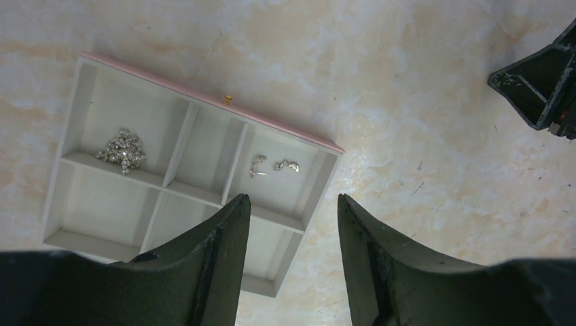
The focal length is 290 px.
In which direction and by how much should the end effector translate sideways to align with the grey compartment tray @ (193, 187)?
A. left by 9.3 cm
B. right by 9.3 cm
A
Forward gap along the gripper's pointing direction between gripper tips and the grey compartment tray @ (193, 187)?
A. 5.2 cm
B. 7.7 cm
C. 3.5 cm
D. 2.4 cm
B
